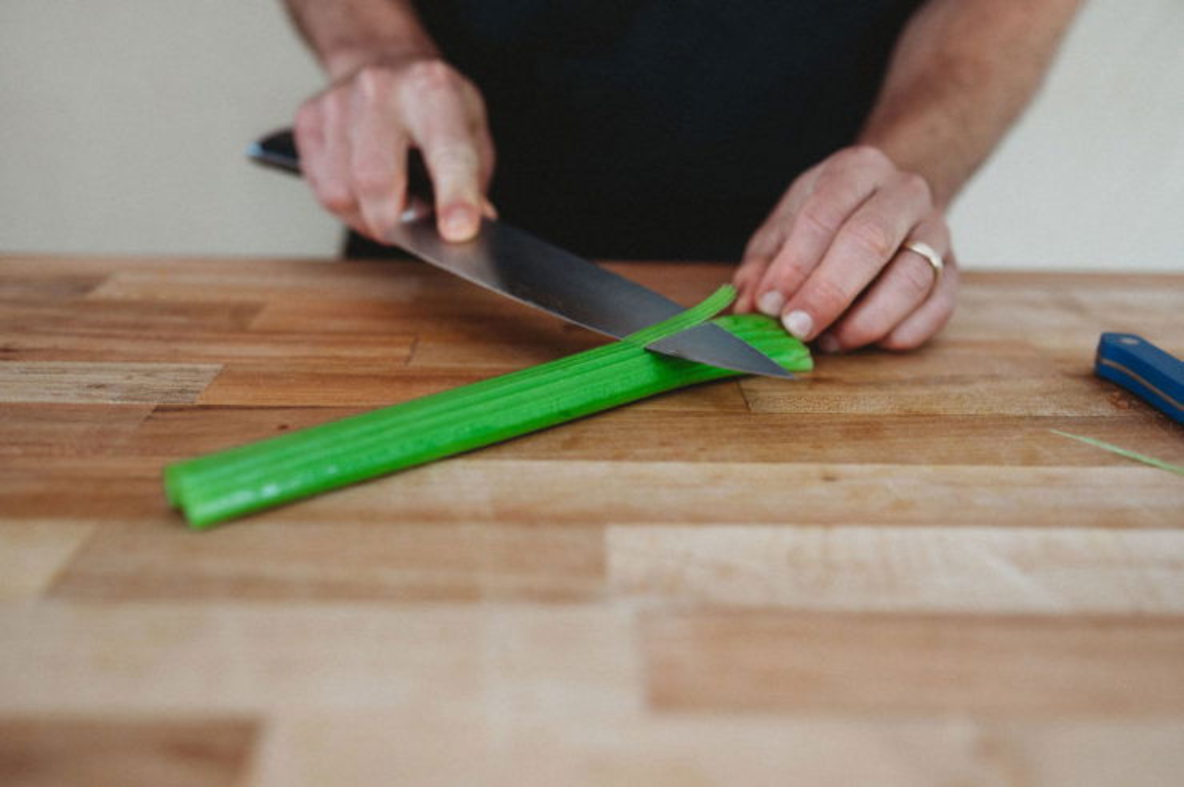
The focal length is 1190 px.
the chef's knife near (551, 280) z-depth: 23.1 inches
